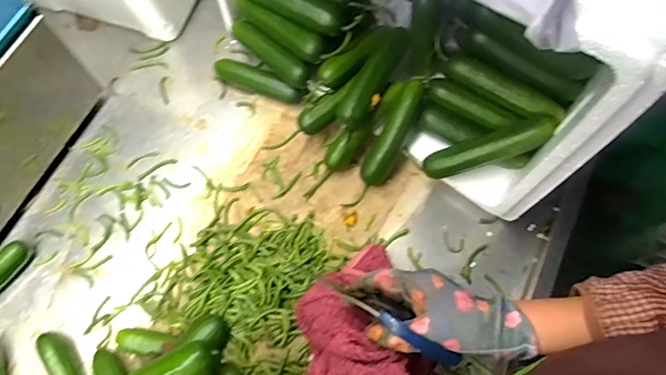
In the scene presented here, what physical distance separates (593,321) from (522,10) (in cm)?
23.9

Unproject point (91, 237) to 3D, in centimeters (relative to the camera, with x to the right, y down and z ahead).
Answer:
(-28.6, 5.9, 52.6)

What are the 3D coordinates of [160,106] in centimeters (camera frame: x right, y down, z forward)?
(-23.0, -10.6, 59.6)

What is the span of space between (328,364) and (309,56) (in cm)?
33.6

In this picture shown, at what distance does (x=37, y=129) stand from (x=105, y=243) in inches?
7.25

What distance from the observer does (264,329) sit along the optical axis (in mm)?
482

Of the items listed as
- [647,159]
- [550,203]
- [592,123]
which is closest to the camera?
[592,123]

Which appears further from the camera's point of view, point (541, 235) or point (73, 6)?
point (73, 6)

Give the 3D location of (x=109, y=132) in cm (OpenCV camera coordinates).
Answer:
(-28.6, -6.9, 57.2)

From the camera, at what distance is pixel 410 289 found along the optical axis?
1.268 feet

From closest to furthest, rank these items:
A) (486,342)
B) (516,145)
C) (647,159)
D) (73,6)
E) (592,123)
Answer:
(592,123) → (486,342) → (516,145) → (73,6) → (647,159)

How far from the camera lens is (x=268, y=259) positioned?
51.3 cm

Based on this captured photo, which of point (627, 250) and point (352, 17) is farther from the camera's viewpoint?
point (627, 250)

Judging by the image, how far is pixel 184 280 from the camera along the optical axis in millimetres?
507

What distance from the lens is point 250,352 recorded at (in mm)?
478

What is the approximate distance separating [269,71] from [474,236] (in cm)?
31.8

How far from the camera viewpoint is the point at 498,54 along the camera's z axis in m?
0.490

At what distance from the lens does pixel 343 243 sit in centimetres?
52.2

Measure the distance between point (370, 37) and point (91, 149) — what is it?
37.4 centimetres

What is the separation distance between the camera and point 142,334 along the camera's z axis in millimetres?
462

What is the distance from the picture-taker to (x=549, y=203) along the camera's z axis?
523 millimetres

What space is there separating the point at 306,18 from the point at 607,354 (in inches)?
16.66

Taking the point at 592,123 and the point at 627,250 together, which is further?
the point at 627,250
